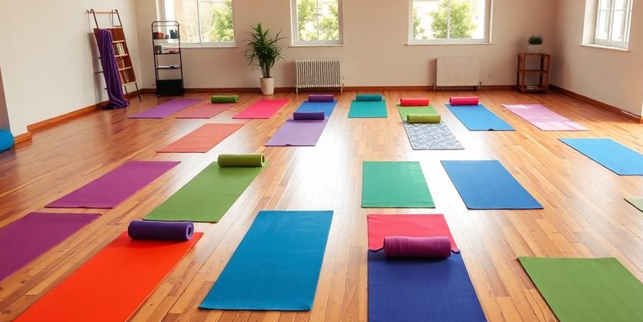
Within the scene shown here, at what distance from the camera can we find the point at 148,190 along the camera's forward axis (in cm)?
455

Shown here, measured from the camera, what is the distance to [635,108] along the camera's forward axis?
6.85 metres

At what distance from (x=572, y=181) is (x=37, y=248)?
3876mm

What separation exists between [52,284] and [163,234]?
0.66 m

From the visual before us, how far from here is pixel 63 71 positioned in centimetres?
760

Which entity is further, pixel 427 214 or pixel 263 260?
pixel 427 214

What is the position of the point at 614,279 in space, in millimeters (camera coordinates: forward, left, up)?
(2786, -1468, -594)

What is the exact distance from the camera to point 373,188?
438 centimetres

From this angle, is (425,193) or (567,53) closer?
(425,193)

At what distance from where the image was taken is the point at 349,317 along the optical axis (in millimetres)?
2548

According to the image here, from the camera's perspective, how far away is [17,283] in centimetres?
301

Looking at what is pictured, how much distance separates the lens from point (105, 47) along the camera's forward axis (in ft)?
27.3

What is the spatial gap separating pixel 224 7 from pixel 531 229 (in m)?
7.65

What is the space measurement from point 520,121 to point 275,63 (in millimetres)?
4606

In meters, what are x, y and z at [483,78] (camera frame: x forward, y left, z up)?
(9.72, -2.81, 1.43)

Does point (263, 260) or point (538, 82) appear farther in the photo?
point (538, 82)

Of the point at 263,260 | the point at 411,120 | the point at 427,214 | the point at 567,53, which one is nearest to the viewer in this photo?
the point at 263,260

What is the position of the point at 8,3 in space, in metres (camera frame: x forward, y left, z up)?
(6.45, 3.50, 1.76)

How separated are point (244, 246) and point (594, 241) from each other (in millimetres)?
2073

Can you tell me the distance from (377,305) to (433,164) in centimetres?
261

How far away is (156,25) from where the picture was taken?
9926 millimetres

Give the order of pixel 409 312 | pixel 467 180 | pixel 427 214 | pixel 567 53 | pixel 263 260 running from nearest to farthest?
pixel 409 312 → pixel 263 260 → pixel 427 214 → pixel 467 180 → pixel 567 53

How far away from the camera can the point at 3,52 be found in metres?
6.35
